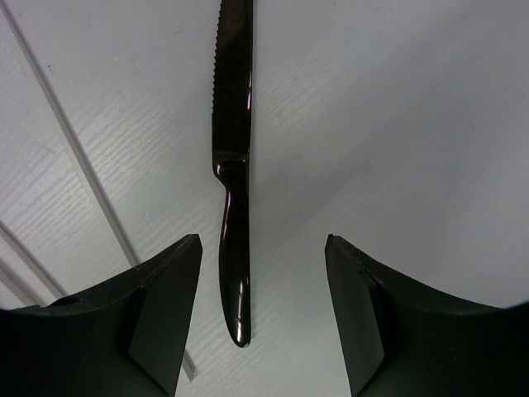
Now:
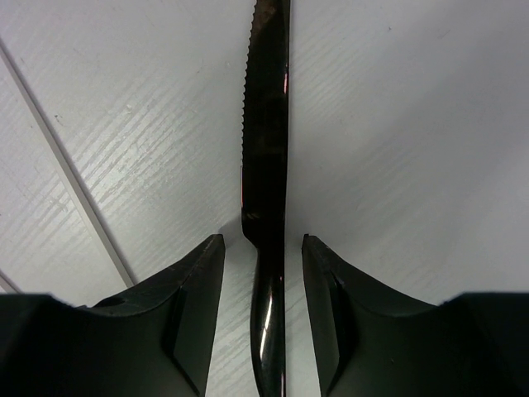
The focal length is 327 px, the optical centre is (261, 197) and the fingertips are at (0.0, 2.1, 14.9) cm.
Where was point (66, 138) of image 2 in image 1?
[59, 88]
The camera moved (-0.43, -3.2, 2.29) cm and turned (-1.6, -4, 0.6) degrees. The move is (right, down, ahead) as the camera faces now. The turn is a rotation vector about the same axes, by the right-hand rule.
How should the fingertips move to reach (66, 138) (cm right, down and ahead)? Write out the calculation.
In image 1: (59, 88)
Lens distortion: small
With the camera's turn undone = (59, 88) rotated by (1.6, 4, -0.6) degrees = (86, 84)
Disparity in y = 84 - 138 = -54 px
Pixels from centre = 84 - 197 = -113 px
Depth = (focal length * move down - pixels from centre * move ahead) / disparity = (327 * (-3.2) - (-113) * 2.29) / (-54) = (-1046.4 - (-258.77)) / (-54) = -787.63 / (-54) = 14.6 cm
Right of the camera = (x - centre x) * depth / focal length = (66 - 261) * 14.6 / 327 = -8.7 cm
Down from the camera = (y - centre y) * depth / focal length = (138 - 197) * 14.6 / 327 = -2.6 cm
From the fingertips = (right, down, depth) - fingertips = (-8.7, -2.6, 14.6) - (0.0, 2.1, 14.9) = (-8.7, -4.7, -0.3) cm
Would the fingertips close on that exact spot? no
